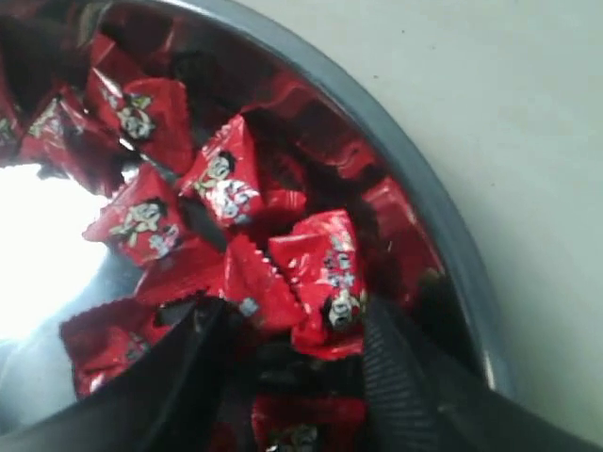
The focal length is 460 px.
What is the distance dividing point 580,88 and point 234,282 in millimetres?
129

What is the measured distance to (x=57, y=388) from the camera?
132 mm

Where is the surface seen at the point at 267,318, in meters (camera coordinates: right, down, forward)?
(-0.009, 0.029, 0.120)

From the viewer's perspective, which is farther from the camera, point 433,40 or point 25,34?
point 433,40

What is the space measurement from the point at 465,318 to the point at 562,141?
0.083 metres

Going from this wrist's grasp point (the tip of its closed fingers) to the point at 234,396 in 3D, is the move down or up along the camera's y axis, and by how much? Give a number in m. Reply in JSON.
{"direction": "down", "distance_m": 0.021}

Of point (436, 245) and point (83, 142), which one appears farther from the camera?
point (83, 142)

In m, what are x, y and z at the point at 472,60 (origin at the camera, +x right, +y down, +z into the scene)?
(0.058, -0.049, 0.158)

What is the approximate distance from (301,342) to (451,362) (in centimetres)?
4.1

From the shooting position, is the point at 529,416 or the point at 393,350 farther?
the point at 393,350

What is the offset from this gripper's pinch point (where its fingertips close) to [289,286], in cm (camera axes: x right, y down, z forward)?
(-0.2, -1.1, 0.3)

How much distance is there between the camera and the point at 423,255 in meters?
0.111

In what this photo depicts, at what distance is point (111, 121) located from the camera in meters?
0.139

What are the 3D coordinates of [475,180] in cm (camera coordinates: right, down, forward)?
(5.6, -0.8, 14.9)

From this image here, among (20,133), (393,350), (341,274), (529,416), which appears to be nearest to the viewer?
(529,416)

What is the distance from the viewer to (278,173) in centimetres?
13.9

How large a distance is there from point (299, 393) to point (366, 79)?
0.333 ft

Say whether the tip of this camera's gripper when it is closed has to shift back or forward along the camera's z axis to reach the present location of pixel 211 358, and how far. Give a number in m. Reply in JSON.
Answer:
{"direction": "back", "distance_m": 0.021}

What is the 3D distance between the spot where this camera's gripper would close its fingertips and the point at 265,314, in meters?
0.009

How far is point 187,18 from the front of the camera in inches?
4.92

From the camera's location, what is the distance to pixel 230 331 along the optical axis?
0.390 feet

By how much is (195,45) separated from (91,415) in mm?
101

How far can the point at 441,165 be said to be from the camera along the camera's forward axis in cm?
15.0

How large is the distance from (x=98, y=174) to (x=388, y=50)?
0.336 feet

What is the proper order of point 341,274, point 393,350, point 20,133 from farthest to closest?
point 20,133
point 341,274
point 393,350

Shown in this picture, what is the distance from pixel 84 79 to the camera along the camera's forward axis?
0.479ft

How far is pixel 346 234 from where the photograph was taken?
124 mm
